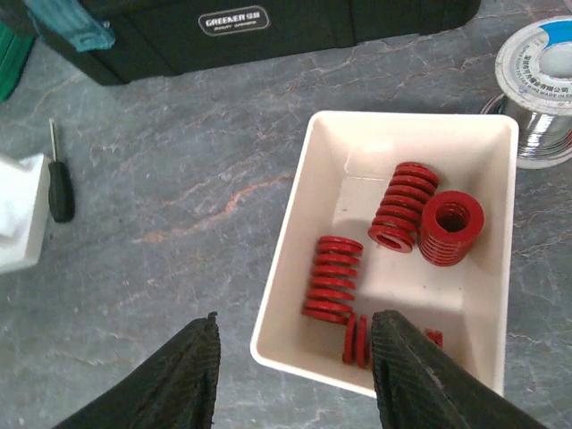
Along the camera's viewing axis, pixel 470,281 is 20.0 cm out.
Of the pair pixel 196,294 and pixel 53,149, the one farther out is pixel 53,149.
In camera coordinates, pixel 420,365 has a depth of 6.3 cm.
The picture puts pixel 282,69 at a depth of 32.1 cm.
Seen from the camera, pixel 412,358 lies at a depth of 6.5 cm.
